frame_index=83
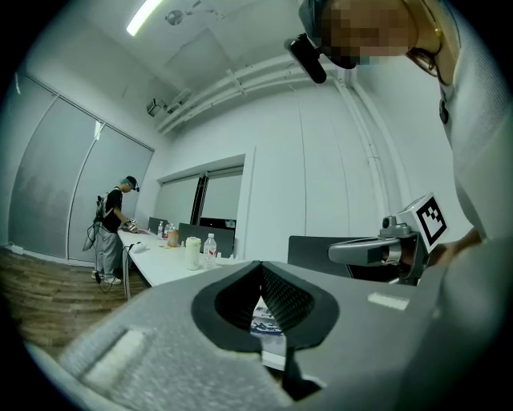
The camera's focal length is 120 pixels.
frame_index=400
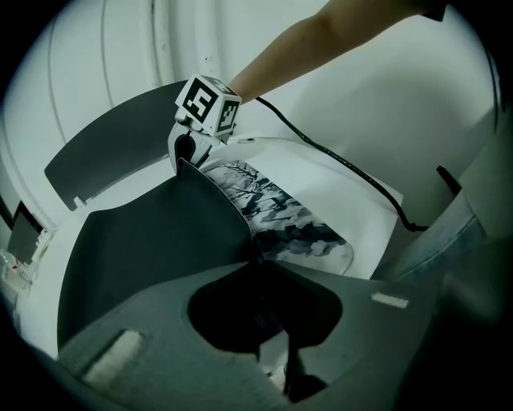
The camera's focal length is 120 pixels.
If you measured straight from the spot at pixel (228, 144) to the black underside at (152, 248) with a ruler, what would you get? 38 centimeters
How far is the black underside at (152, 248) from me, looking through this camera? 12 centimeters
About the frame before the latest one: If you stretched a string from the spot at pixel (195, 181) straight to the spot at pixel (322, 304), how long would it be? 190 centimeters
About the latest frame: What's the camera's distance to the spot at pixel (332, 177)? 20 centimeters
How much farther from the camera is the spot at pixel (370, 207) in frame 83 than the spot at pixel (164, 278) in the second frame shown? 55 centimeters
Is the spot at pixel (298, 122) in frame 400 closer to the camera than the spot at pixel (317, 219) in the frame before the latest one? yep
